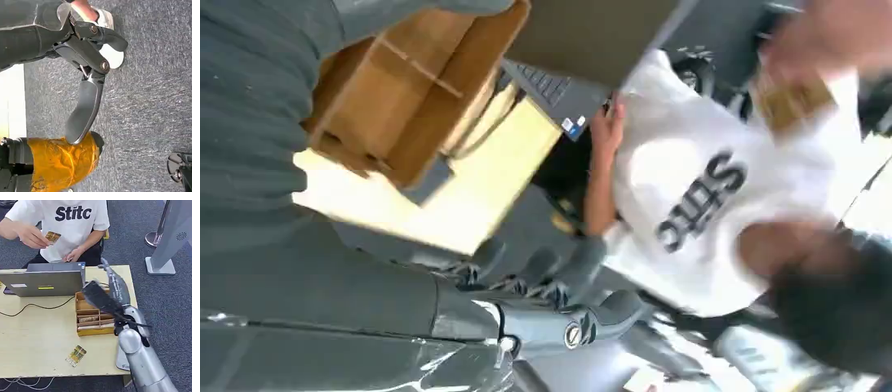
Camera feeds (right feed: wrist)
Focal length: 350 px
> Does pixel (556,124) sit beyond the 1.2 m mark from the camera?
No.
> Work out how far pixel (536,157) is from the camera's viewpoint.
65.3 cm.
